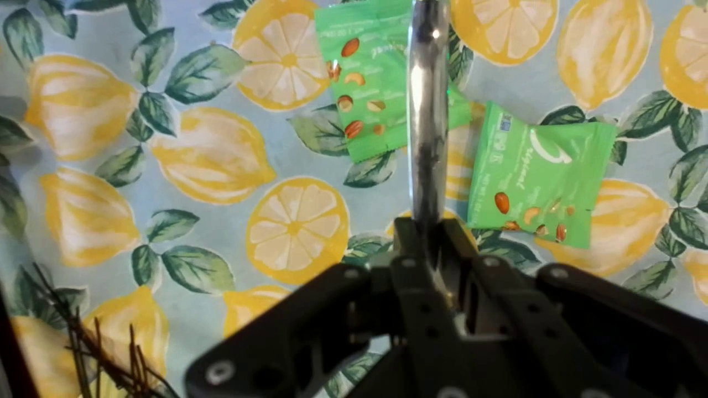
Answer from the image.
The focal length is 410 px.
> Could you estimate how far the surface at (187, 147) is from the camera in centimetres?
28.6
> Distance of the surface at (187, 147) relative to the surface at (320, 181) in centimetres?
9.7
> Please tell me the depth of the surface at (46, 31) as seen from the camera. Report lengths in centimetres.
26.0
> how far away is the surface at (595, 50) from the camera in this shot
Report lengths in centimetres.
27.8
